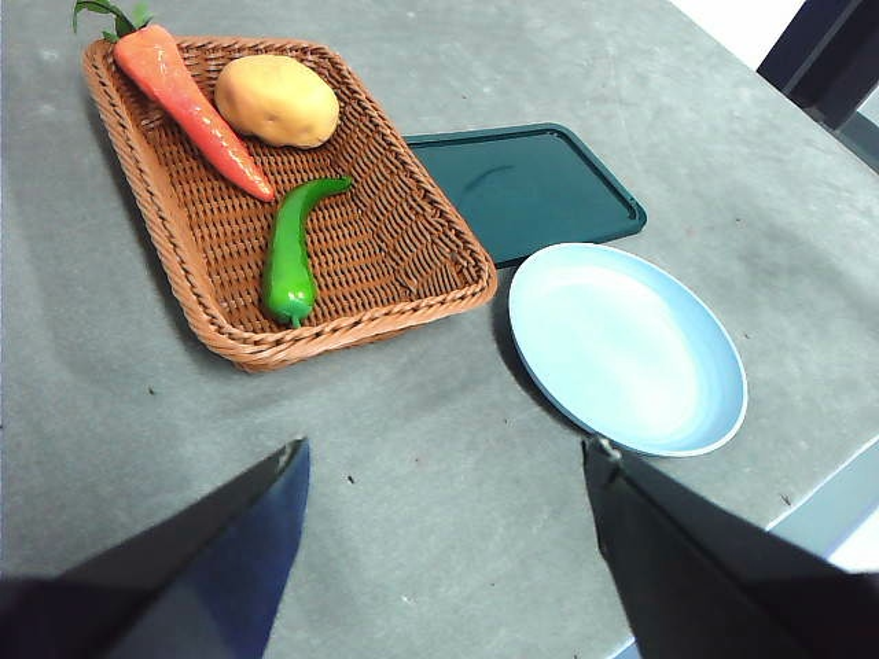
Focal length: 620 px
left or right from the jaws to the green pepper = Left
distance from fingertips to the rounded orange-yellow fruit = 39.7 cm
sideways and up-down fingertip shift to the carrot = Left 17.7 cm and up 6.4 cm
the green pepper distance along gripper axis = 27.0 cm
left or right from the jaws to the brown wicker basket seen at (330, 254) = Left
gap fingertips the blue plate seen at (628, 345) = 39.7 cm
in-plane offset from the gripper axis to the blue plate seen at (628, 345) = Right 14.4 cm and down 11.5 cm
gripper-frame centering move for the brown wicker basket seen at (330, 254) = Left 8.5 cm and down 3.3 cm
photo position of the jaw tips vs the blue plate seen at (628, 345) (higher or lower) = Lower
